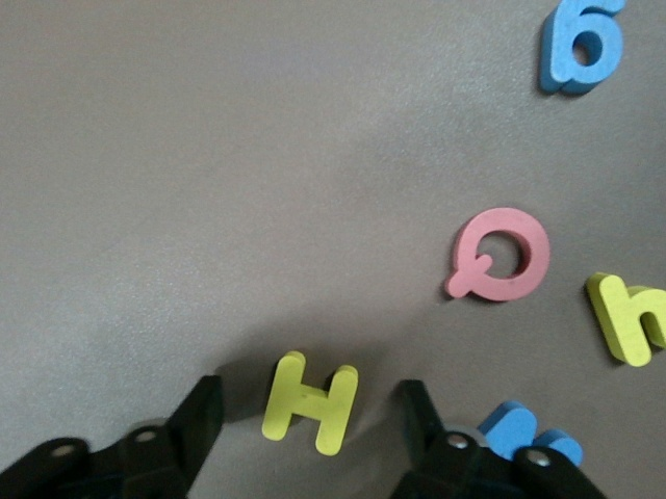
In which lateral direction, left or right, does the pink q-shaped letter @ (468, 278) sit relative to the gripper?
right
